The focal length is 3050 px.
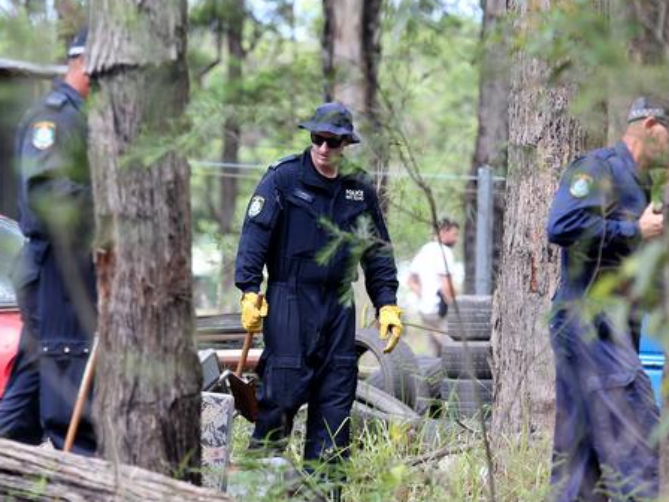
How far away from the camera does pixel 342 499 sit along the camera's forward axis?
12.3 metres

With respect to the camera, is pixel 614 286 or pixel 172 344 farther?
pixel 172 344

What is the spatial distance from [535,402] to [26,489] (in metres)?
6.45

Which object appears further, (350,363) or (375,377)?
(375,377)

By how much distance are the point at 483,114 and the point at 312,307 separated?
72.9ft

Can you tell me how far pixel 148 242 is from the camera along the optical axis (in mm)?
9615

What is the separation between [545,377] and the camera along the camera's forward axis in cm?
1547

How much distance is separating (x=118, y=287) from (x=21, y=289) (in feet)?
7.20

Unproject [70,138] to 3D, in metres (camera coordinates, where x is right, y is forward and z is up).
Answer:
(-0.93, 10.78, 0.40)

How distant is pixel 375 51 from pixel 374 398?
66.8 ft

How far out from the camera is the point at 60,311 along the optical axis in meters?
11.5

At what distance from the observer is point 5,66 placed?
3041 cm

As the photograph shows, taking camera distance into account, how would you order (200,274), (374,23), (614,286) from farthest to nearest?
(200,274), (374,23), (614,286)

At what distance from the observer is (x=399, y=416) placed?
1666 cm

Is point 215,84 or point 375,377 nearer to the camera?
point 215,84

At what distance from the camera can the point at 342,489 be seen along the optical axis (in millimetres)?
12628

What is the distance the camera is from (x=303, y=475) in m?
11.6

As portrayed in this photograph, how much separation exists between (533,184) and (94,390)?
5792 millimetres

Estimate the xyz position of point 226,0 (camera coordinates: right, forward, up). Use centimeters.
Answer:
(-86, 2430, 199)

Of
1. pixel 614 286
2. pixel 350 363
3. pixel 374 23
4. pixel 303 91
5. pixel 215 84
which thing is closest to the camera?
pixel 614 286

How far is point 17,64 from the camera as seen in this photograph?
1136 centimetres

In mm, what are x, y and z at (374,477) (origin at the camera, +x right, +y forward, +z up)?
(166, 12831, -950)

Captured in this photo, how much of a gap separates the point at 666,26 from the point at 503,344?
7469 millimetres
